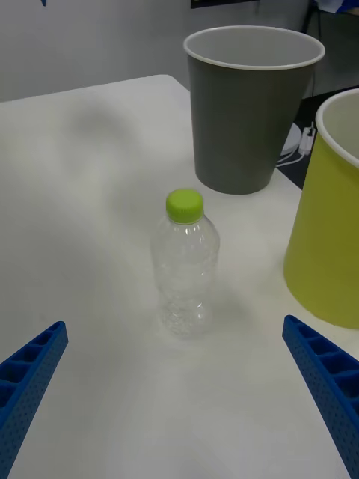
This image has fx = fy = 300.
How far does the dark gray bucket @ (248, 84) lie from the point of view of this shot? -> From the lens, the dark gray bucket @ (248, 84) is about 38.8 cm away.
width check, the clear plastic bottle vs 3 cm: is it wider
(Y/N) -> Y.
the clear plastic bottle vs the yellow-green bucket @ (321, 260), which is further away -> Between the clear plastic bottle and the yellow-green bucket @ (321, 260), the object deeper in the scene is the yellow-green bucket.
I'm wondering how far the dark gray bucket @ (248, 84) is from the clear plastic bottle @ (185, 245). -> The estimated distance from the dark gray bucket @ (248, 84) to the clear plastic bottle @ (185, 245) is 26.8 cm.
